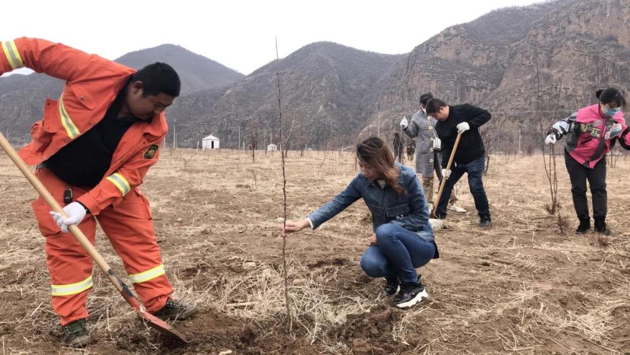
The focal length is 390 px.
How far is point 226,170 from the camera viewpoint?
11516 mm

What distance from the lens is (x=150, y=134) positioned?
2.10 metres

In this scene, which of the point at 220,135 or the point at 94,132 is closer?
the point at 94,132

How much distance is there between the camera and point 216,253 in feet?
11.7

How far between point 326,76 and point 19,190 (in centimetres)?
7006

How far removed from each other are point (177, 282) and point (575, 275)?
3063mm

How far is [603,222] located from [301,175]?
277 inches

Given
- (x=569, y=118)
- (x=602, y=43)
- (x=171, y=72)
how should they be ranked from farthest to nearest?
1. (x=602, y=43)
2. (x=569, y=118)
3. (x=171, y=72)

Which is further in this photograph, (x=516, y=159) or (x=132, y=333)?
(x=516, y=159)

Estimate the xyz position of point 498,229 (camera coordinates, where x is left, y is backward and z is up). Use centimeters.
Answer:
(-221, -471, -63)

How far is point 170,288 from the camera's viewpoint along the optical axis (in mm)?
2311

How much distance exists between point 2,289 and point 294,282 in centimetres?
205

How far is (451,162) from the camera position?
15.9 feet

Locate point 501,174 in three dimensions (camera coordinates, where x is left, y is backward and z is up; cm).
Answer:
(-536, -1123, 8)

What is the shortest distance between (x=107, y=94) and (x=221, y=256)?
1.86m

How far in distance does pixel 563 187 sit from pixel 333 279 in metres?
7.71

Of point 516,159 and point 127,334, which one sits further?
point 516,159

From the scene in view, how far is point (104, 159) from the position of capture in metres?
2.08

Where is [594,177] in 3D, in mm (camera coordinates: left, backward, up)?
(-3031, -4250, -3)

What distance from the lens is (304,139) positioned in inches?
1533

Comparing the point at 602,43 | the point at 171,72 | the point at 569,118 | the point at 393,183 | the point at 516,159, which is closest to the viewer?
the point at 171,72

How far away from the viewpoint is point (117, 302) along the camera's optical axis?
2555 millimetres

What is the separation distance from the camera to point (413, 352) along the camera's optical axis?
2.04 m
